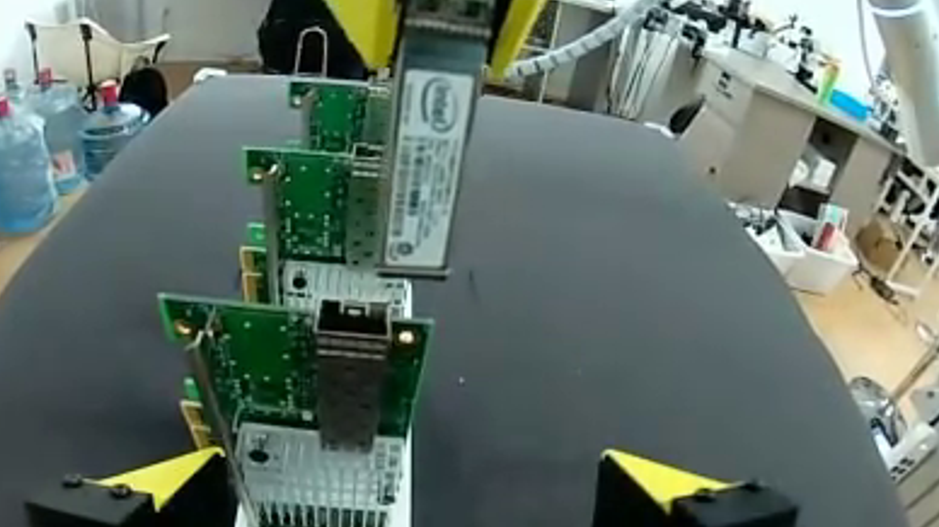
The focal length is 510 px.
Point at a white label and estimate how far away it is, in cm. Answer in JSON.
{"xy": [439, 97], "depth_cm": 7.8}
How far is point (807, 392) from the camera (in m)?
0.309
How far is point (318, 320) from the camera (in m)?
0.107
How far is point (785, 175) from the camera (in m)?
1.680
